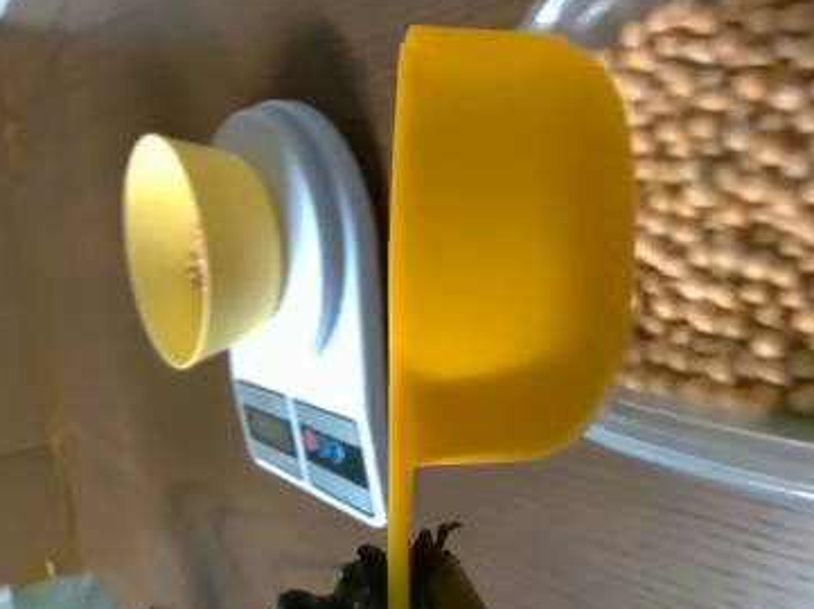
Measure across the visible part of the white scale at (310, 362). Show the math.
True size ≈ 21.5 cm
Opposite edges: (288, 103), (319, 497)
Apparent size = sqrt((319 - 288)^2 + (497 - 103)^2) = 395 px
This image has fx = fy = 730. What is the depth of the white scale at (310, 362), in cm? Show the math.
Distance from the camera = focal length * true size / apparent size = 730 * 21.5 / 395 = 39.7 cm
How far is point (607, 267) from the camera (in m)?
0.10
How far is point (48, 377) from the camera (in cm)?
108.3
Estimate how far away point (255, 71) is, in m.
0.43
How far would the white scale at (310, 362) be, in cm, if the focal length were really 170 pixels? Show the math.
Distance from the camera = focal length * true size / apparent size = 170 * 21.5 / 395 = 9.3 cm
